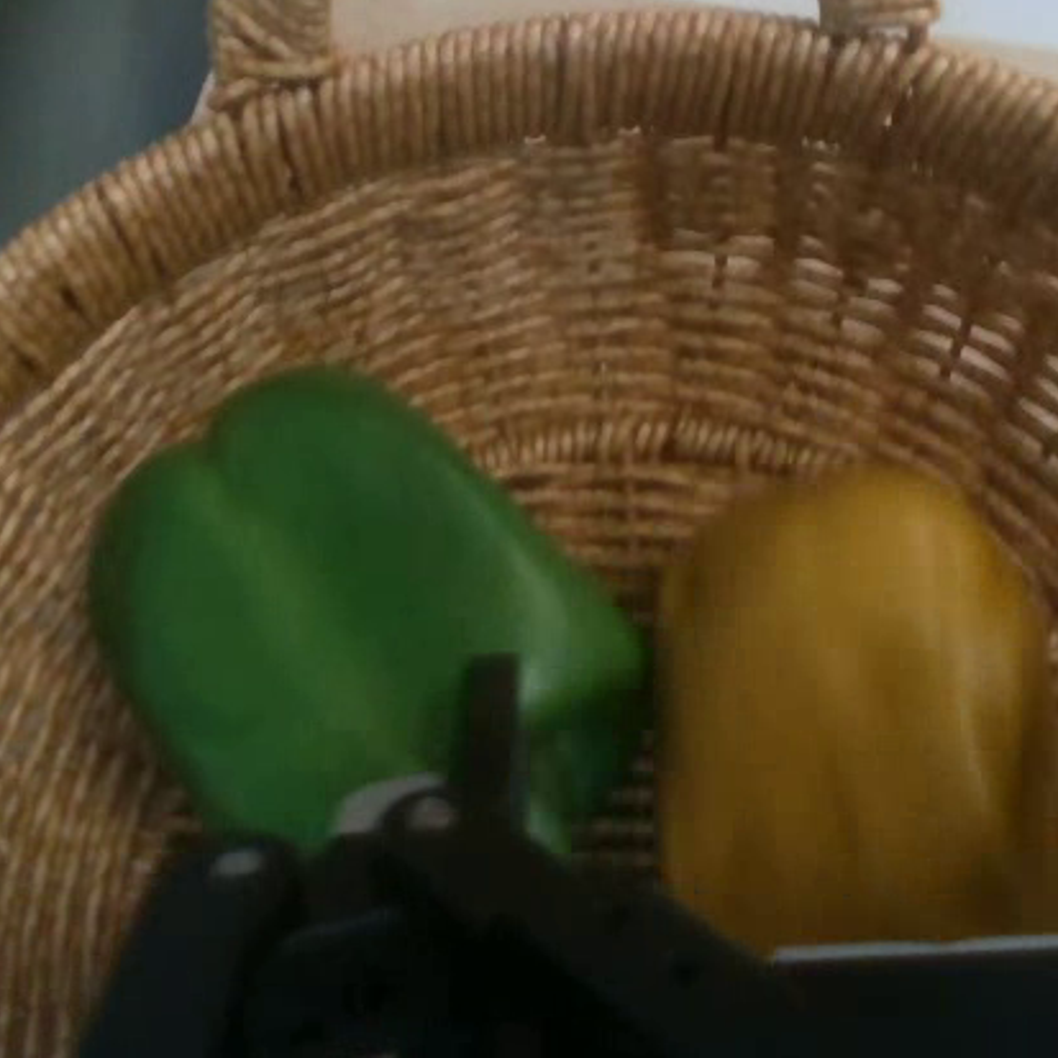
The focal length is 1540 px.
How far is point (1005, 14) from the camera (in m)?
0.326
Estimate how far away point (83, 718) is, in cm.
26.3
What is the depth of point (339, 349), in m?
0.276
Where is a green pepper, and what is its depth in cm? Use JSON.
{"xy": [329, 572], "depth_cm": 23.1}
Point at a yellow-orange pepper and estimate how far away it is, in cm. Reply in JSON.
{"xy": [864, 677], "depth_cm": 20.6}
